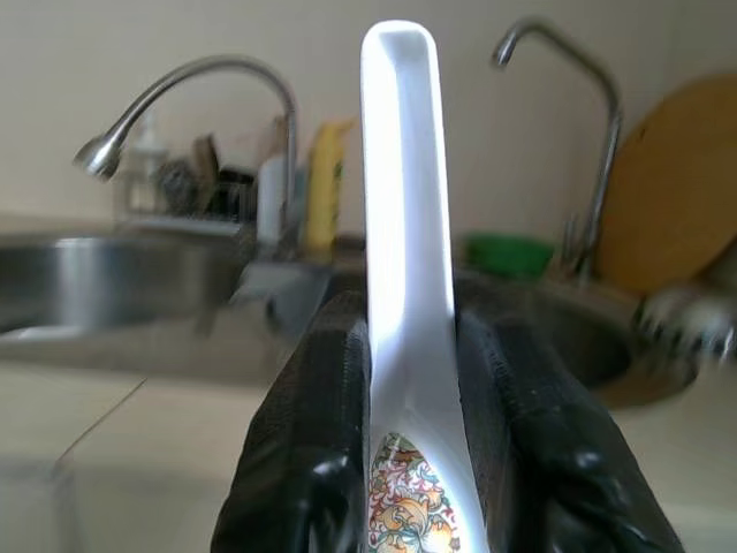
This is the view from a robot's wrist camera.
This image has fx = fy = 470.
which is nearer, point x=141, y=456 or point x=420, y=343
point x=420, y=343
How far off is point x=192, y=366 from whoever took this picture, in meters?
0.319
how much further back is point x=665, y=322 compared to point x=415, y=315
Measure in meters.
0.376
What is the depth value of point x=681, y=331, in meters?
0.454
